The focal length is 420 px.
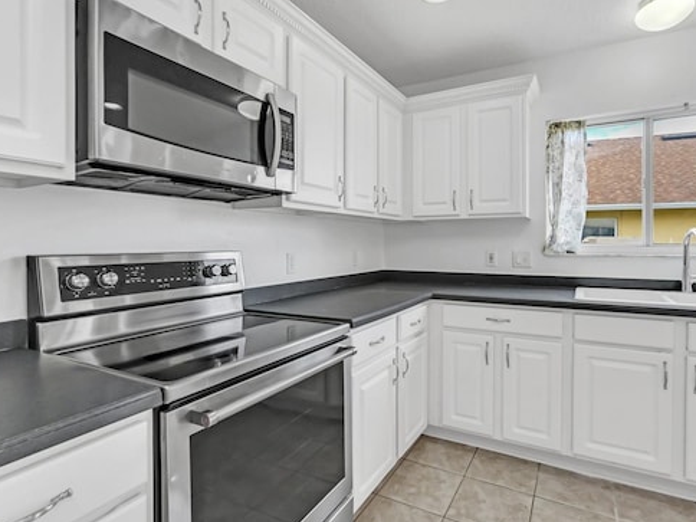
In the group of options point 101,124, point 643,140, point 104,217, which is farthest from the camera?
point 643,140

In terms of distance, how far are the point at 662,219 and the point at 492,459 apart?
176 centimetres

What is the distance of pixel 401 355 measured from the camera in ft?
6.92

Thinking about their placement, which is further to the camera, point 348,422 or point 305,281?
point 305,281

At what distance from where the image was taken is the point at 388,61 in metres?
2.74

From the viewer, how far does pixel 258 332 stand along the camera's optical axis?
151 centimetres

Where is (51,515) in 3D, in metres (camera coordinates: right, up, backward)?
(-0.52, -0.44, -0.78)

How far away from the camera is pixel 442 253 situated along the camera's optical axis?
305 cm

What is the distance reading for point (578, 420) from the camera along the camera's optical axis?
6.74 ft

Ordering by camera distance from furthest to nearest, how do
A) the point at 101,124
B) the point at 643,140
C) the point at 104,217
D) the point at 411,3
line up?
the point at 643,140 > the point at 411,3 > the point at 104,217 > the point at 101,124

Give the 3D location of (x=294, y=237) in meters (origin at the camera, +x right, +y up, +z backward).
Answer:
(-0.29, 0.13, -2.31)

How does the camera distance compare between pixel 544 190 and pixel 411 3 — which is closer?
pixel 411 3

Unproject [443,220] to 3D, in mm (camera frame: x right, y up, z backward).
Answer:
(702, 296, -2977)

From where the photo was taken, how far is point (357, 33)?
2394mm

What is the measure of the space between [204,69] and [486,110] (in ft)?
6.01

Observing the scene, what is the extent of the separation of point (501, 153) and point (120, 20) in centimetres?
210

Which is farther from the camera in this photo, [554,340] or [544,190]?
[544,190]

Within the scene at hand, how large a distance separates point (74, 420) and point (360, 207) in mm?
1728

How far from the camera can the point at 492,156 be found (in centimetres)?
255

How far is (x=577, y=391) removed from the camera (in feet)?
6.73

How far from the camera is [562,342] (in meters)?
2.08

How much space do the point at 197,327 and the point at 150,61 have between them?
90 centimetres

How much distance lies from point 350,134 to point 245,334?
48.5 inches
